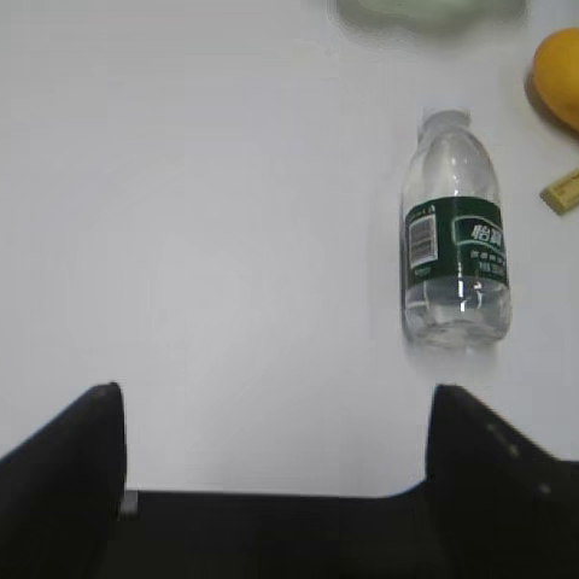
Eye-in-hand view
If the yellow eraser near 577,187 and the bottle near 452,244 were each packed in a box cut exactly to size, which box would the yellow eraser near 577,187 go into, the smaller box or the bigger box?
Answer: the smaller box
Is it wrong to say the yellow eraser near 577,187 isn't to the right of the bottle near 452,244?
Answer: yes
